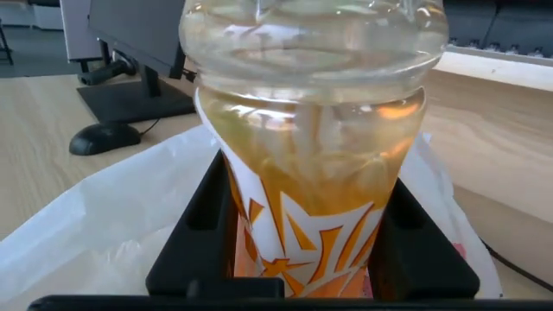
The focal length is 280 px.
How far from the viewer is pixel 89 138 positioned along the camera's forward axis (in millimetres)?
330

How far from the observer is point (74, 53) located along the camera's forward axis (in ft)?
3.10

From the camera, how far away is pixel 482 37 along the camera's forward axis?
4.812ft

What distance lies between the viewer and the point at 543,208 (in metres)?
0.30

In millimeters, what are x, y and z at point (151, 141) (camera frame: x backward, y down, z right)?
(-373, -21, -164)

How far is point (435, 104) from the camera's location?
1.141ft

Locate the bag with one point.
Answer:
(104,215)

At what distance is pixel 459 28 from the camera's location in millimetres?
1516

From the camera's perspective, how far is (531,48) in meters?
1.36

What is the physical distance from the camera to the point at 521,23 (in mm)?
1352
